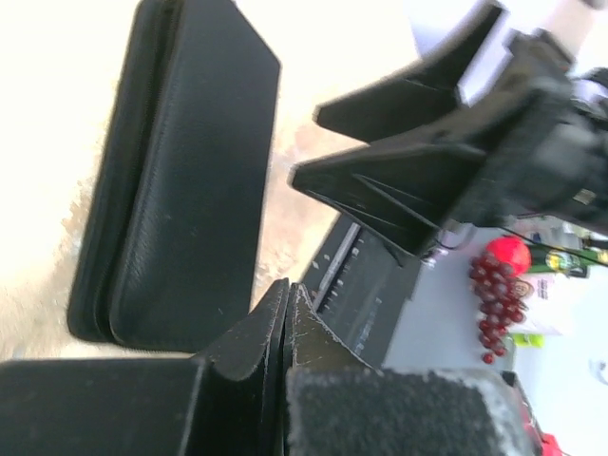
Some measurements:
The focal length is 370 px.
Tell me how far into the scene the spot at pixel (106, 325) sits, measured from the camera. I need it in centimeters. Close to 17.8 cm.
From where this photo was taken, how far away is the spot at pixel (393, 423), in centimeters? That's 3.1 cm.
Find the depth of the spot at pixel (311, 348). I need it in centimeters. The depth is 8.2 cm.
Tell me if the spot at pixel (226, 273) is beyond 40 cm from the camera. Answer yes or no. No
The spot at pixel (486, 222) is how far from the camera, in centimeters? Its depth is about 20.3 cm.
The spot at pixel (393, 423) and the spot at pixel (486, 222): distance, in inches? Best guess: 7.7 in.
